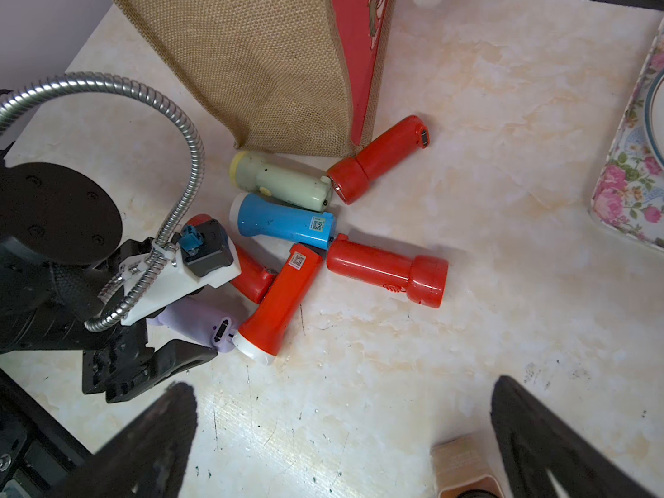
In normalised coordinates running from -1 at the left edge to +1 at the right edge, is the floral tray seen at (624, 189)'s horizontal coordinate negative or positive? positive
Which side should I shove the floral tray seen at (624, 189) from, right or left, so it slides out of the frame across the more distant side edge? right
